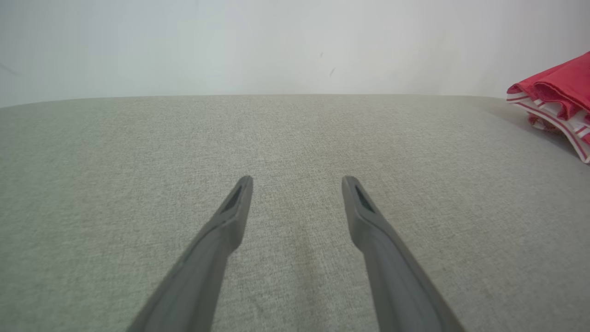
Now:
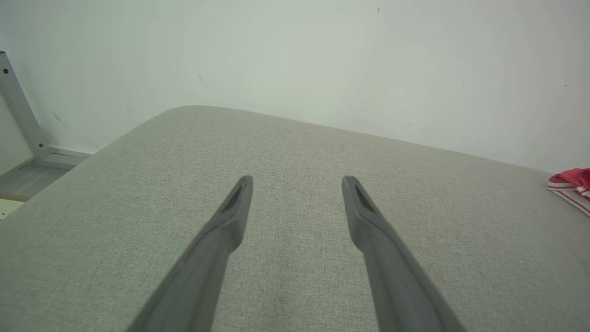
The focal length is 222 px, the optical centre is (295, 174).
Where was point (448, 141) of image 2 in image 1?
[377, 83]
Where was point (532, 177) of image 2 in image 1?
[475, 106]
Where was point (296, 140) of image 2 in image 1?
[158, 132]
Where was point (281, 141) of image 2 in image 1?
[128, 141]
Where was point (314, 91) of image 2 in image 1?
[194, 49]
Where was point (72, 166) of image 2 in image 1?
out of view
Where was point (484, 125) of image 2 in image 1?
[411, 57]
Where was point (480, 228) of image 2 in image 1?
[458, 204]
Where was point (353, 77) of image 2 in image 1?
[243, 18]
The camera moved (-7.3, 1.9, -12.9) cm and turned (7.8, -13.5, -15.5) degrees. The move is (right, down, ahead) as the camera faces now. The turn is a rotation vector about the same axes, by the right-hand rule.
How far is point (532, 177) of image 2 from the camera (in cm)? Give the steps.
Same point in image 1: (475, 106)
Lens distortion: too large to triangulate
Depth ≈ 43.3 cm
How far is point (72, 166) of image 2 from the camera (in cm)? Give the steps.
Same point in image 1: out of view, so can't triangulate
Depth ≈ 63.8 cm
